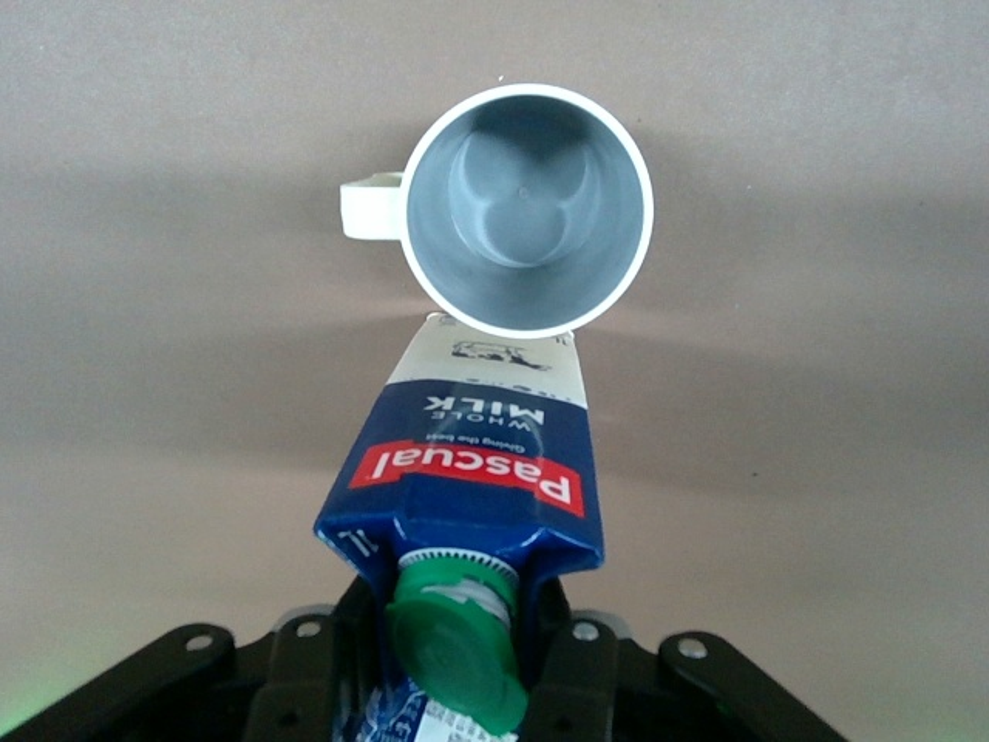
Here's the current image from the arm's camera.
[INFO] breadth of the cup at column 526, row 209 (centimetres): 8.0
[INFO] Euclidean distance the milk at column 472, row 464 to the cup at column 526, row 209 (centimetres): 16.6
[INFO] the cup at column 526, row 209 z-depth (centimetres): 28.2
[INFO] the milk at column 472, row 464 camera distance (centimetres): 15.2
